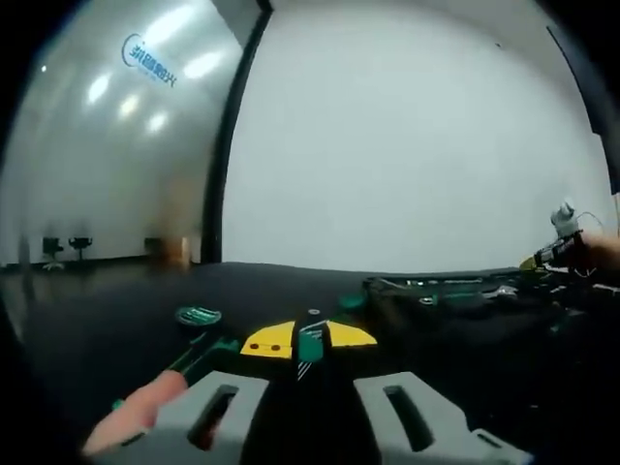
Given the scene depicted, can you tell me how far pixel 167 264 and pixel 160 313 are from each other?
35.7 cm

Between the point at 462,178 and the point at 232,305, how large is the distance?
0.811 meters

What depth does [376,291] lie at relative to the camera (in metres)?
0.268

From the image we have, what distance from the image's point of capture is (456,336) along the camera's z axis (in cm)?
12.1

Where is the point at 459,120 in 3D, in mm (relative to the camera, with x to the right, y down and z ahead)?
(607, -465, 599)

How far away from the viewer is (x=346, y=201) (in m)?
0.661

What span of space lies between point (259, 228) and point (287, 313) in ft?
1.640

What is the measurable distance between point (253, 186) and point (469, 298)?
701mm

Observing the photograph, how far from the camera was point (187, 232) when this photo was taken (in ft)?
1.931

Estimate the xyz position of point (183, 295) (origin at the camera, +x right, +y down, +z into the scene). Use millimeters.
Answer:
(-192, 94, 248)

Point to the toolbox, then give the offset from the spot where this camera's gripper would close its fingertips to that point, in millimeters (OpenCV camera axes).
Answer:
(455, 291), offset (219, 39, 125)

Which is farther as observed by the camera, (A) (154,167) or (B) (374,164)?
(B) (374,164)

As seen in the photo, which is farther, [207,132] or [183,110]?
[207,132]

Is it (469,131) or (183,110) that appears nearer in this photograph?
(183,110)

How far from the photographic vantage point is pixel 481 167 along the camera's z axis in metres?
0.587

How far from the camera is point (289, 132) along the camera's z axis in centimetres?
69.0

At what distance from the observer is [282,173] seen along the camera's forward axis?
2.263ft

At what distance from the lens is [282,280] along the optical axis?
1.358 feet

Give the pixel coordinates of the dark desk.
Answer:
(116, 300)

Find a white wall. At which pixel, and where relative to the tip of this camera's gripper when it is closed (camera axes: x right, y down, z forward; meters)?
(407, 136), offset (0.342, -0.400, 0.509)
